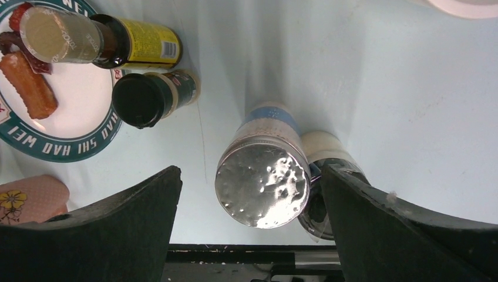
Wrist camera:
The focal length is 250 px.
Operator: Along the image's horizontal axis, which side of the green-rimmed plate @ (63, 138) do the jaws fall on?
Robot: right
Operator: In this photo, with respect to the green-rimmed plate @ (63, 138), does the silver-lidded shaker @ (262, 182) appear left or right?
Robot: right
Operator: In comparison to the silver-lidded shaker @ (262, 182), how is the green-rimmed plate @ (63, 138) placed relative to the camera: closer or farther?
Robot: farther
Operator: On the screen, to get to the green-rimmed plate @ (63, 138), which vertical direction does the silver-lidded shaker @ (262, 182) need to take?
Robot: up
